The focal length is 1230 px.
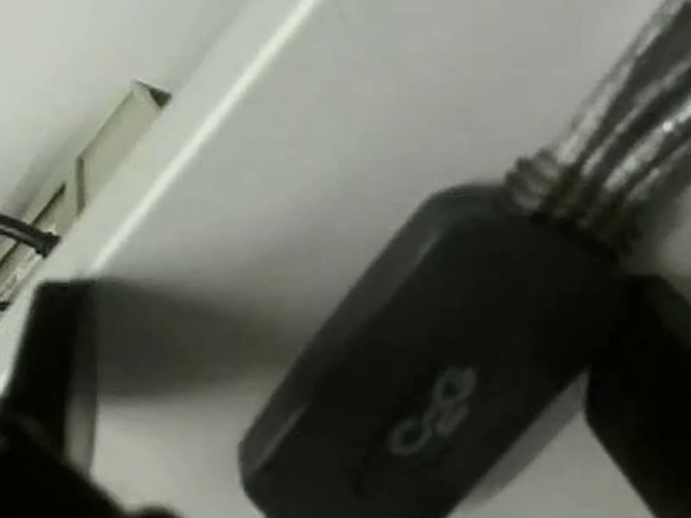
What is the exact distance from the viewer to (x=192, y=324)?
0.166 metres

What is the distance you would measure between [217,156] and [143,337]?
0.095 feet

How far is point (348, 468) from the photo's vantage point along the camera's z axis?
0.169 metres

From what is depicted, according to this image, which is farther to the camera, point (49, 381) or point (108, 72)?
point (108, 72)

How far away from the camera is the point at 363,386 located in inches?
6.43

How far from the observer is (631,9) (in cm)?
15.2

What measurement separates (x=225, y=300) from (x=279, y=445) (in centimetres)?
2.1

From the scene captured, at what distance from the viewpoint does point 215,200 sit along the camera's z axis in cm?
15.7

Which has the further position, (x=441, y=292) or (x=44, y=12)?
(x=44, y=12)

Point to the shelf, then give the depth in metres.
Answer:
(420,79), 0.152 metres

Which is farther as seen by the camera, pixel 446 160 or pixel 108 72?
pixel 108 72

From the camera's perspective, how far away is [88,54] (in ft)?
1.704

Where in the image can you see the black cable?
(443, 366)

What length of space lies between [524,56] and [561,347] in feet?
0.126

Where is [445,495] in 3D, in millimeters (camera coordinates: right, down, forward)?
(13, 33, 175)

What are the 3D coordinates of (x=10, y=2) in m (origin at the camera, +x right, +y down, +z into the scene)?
(-0.141, -0.109, 0.506)

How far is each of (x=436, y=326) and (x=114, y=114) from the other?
0.370 metres

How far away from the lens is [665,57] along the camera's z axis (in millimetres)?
153

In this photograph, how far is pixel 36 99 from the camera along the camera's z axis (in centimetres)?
52.4
